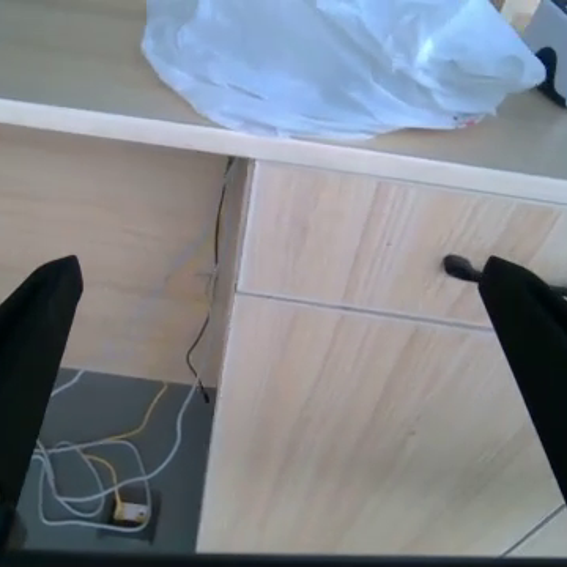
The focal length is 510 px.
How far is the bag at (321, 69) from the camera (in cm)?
35.9
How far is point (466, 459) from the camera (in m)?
0.550
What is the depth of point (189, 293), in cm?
115.9
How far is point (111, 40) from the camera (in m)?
0.481
